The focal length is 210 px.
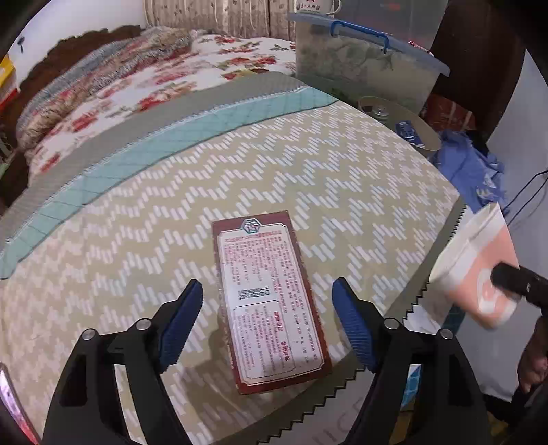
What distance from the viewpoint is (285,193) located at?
0.657 ft

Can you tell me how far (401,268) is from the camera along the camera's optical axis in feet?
0.537

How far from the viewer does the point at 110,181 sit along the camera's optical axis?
0.677 ft

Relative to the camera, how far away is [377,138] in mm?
274

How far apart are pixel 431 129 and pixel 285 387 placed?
57.0cm

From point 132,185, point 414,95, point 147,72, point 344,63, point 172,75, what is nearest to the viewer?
point 132,185

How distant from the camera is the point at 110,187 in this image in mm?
201

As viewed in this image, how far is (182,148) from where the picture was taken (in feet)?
0.785

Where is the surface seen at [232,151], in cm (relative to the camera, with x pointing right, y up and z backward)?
(-4.3, 9.2, -23.4)

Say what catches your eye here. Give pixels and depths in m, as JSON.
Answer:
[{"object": "red box", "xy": [270, 301], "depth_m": 0.146}, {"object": "zigzag mat", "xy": [171, 212], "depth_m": 0.183}]

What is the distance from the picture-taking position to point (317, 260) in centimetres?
16.5

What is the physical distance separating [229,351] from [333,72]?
651 mm

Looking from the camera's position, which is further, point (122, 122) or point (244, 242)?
point (122, 122)

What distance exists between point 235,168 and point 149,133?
0.596 feet

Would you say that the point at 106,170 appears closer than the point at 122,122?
Yes

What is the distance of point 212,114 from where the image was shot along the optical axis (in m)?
0.293

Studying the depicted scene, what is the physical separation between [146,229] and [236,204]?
89 millimetres

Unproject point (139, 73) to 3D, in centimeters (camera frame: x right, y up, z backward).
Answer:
(-72.0, 87.7, -76.1)
